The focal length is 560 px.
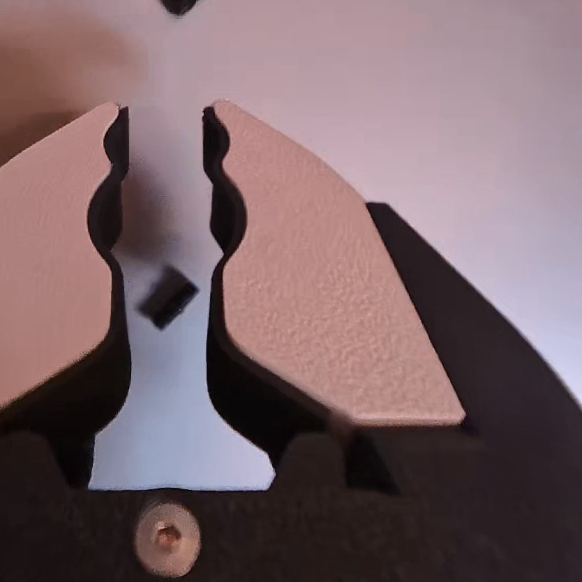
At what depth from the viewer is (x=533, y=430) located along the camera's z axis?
0.075 m

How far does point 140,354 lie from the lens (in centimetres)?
16.8

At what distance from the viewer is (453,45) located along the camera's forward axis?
177 millimetres

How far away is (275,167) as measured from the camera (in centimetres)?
10.3

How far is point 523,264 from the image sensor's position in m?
0.194

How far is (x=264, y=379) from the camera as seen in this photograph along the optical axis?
0.074 m

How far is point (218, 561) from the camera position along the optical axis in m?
0.055

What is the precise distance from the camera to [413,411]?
0.074 m

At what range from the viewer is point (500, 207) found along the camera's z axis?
19.0cm
